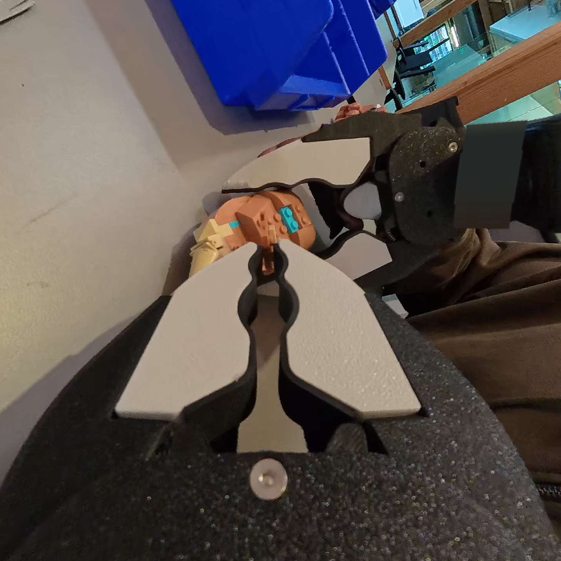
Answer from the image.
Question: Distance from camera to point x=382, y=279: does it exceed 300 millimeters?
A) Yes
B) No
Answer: B) No

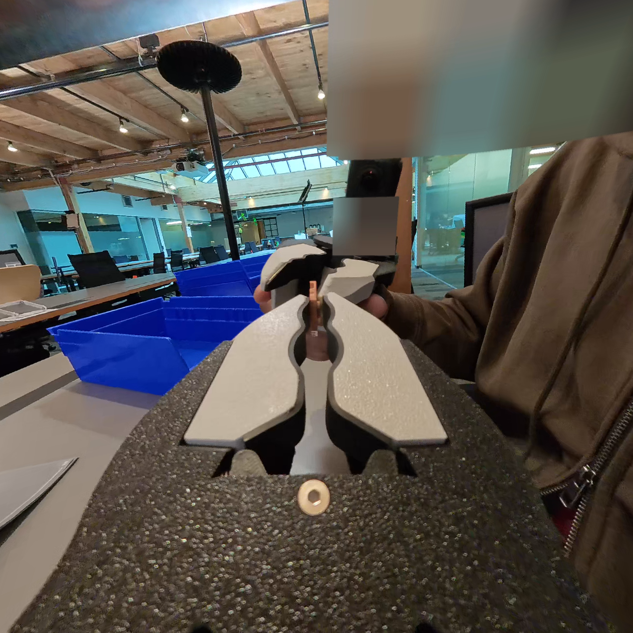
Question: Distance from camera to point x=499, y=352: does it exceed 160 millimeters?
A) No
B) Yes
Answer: B) Yes

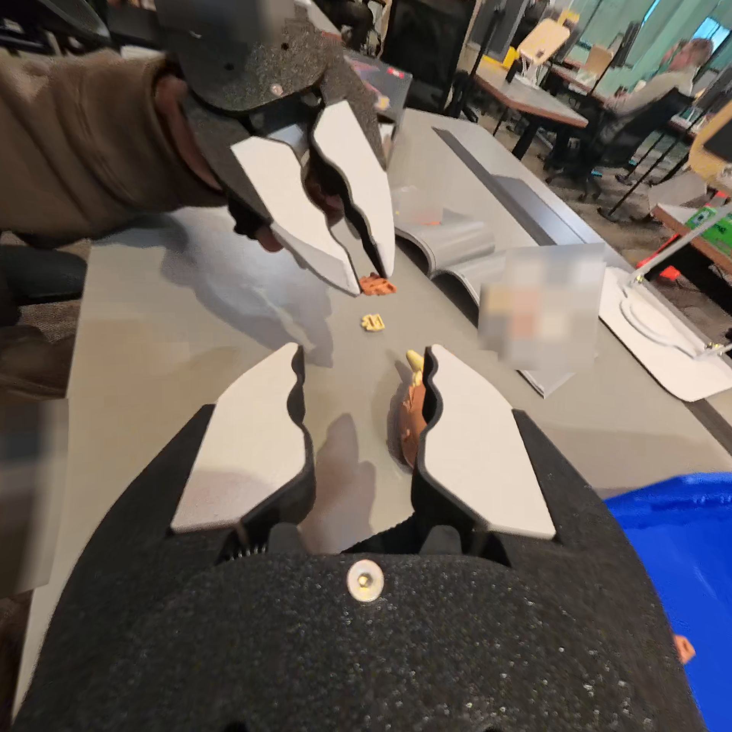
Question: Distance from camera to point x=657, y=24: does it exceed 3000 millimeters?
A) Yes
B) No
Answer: A) Yes

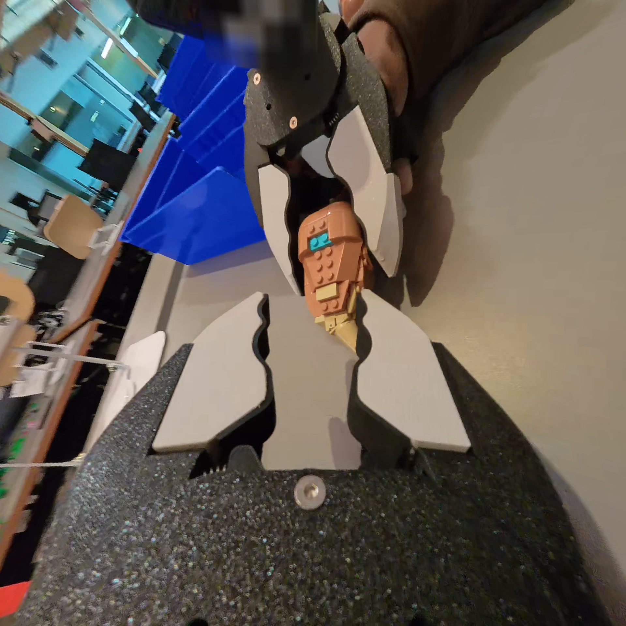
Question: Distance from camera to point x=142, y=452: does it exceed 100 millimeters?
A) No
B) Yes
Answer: A) No

